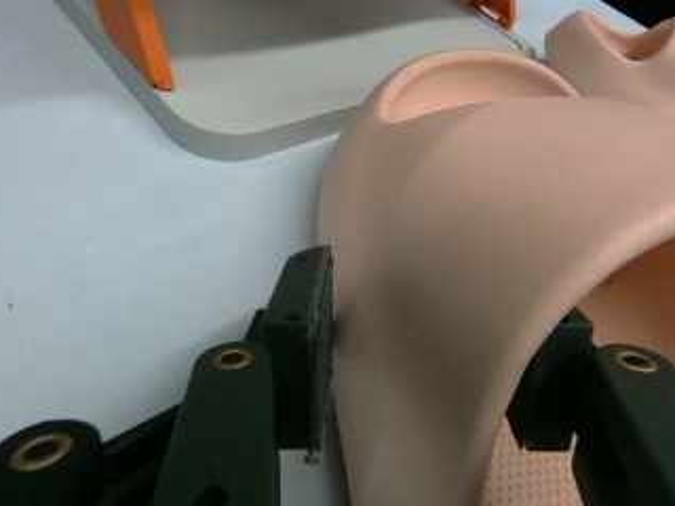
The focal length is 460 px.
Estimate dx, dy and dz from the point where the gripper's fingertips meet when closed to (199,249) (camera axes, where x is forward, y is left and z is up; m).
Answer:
(0.026, 0.057, 0.008)

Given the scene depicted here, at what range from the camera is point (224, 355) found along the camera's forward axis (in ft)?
0.23

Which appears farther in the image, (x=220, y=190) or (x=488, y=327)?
(x=220, y=190)

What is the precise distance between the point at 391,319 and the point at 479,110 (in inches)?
1.95

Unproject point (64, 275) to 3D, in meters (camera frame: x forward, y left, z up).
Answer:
(0.123, 0.071, -0.006)

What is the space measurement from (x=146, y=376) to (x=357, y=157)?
8.1 cm

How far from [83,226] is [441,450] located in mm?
115

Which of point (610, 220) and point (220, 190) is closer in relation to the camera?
point (610, 220)

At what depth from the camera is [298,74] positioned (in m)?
0.20

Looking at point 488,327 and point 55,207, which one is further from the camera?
point 55,207

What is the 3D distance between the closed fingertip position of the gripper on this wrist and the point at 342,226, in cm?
2.1

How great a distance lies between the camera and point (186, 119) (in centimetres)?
15.7

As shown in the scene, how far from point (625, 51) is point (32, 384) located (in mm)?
290

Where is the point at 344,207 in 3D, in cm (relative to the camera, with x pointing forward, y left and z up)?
(12.3, -0.2, 1.2)

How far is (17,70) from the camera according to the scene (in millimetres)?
168

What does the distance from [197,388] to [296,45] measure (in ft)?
0.62

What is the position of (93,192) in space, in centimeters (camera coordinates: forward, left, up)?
(14.2, 7.3, 1.8)

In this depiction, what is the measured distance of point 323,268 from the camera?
9.2cm

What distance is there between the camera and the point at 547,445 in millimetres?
74

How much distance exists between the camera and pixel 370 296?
9.1 centimetres

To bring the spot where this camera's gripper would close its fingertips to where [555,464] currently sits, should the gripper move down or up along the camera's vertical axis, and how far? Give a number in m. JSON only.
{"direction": "down", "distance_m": 0.042}

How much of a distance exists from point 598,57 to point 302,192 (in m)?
0.18

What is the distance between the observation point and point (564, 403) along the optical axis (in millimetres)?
72

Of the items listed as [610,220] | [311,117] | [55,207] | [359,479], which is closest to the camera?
[610,220]

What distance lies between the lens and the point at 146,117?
169 mm

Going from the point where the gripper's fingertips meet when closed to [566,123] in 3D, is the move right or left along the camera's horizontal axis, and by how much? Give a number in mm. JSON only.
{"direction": "right", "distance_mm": 27}

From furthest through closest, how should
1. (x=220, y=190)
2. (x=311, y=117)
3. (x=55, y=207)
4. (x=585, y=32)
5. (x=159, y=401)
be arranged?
(x=585, y=32), (x=311, y=117), (x=220, y=190), (x=55, y=207), (x=159, y=401)
